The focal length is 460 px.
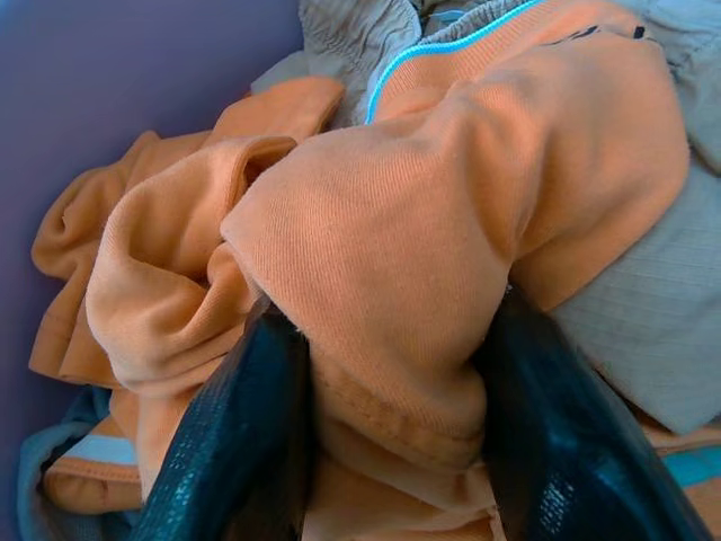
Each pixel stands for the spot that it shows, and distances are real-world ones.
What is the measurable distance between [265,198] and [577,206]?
5.3cm

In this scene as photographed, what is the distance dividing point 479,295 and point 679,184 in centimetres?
4.5

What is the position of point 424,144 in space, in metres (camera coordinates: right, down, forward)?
(0.010, -0.019, 0.072)

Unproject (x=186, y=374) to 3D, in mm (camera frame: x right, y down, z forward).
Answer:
(-35, 22, 91)

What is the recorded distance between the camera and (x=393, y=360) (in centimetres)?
6.3

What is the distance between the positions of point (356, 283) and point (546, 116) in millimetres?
44

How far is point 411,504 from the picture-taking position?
3.08 inches

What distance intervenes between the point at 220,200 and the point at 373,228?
51 millimetres

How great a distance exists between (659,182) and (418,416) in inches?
2.36

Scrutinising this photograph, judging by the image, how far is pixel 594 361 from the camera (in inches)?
3.48

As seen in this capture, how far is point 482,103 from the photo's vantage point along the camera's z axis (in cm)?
7.8

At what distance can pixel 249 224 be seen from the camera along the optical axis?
72 mm

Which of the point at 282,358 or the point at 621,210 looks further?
the point at 621,210

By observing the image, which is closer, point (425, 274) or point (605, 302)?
point (425, 274)

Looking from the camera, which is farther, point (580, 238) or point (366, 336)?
point (580, 238)

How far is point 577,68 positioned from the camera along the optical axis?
86mm

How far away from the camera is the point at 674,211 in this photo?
83mm

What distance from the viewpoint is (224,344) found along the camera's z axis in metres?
0.090

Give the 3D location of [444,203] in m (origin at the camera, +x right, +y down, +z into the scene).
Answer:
(0.012, -0.009, 0.066)

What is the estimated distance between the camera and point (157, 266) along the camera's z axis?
9.9 cm

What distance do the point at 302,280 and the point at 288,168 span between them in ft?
0.076
